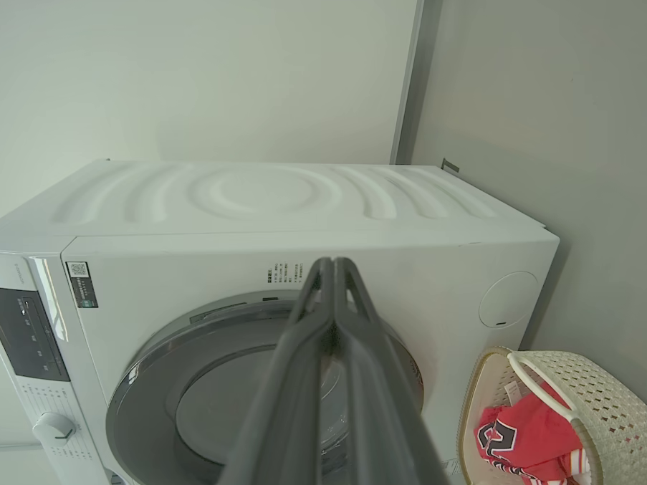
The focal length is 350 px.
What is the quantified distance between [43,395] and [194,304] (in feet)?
0.643

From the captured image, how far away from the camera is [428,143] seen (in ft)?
2.244

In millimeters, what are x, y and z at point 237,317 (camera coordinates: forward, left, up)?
(312, 76, -67)

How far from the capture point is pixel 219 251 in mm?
310

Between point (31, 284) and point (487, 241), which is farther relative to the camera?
point (487, 241)

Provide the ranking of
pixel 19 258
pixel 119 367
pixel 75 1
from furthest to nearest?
pixel 75 1 > pixel 119 367 > pixel 19 258

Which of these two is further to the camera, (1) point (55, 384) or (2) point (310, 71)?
(2) point (310, 71)

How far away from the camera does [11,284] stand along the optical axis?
0.289 m

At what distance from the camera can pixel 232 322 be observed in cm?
31.1

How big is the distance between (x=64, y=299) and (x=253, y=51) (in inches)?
19.21

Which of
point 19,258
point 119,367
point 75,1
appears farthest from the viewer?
point 75,1

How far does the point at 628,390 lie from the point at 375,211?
313 millimetres

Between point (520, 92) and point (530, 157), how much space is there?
89mm

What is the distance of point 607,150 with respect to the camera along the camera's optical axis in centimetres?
35.6

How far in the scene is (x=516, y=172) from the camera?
0.475 m

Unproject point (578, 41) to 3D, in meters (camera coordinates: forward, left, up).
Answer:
(0.375, -0.281, 0.222)

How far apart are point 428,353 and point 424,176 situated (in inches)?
10.41

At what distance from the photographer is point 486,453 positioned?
43.4 centimetres

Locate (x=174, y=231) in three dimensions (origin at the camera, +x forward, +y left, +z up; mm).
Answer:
(330, 141, 11)

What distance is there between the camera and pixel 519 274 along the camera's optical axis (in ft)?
1.318

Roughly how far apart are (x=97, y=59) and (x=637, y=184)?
0.740 metres

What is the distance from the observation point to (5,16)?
1.613 ft

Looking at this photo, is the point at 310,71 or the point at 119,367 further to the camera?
the point at 310,71
